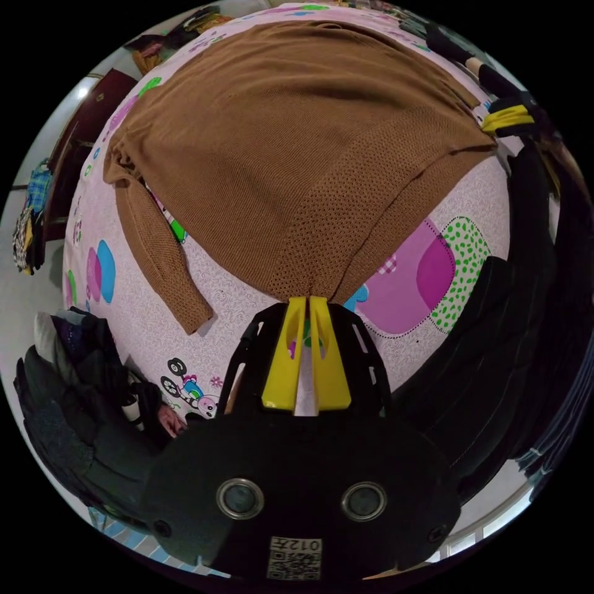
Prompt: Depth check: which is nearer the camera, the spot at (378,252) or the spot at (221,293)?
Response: It looks like the spot at (378,252) is nearer.

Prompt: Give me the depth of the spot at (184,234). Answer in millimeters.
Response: The spot at (184,234) sits about 197 millimeters away.

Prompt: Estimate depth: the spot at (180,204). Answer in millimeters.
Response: The camera is 170 millimeters from the spot at (180,204).

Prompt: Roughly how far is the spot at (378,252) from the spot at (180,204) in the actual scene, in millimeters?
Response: approx 243 millimeters

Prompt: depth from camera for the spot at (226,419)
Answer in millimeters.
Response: It's about 49 millimeters away.

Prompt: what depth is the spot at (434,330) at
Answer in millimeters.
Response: Its depth is about 189 millimeters.

